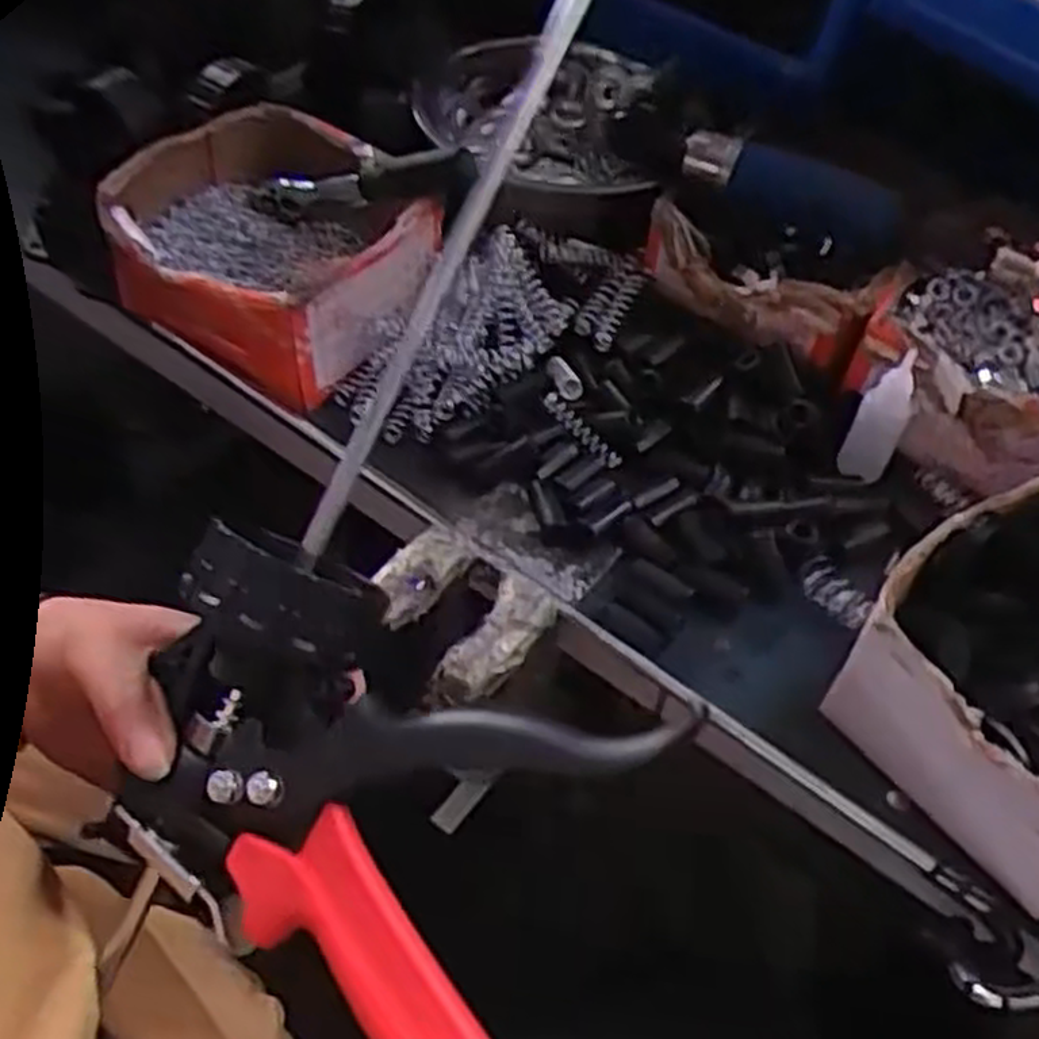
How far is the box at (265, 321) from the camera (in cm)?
60.8
